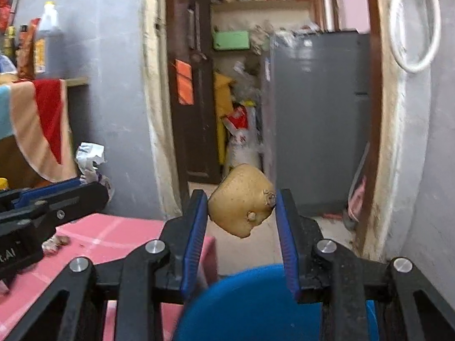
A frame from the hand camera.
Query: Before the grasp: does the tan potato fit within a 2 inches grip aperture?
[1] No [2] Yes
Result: [2] Yes
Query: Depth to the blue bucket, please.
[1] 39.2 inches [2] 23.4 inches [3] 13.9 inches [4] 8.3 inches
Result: [3] 13.9 inches
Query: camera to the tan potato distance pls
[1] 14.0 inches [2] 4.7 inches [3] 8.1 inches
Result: [2] 4.7 inches
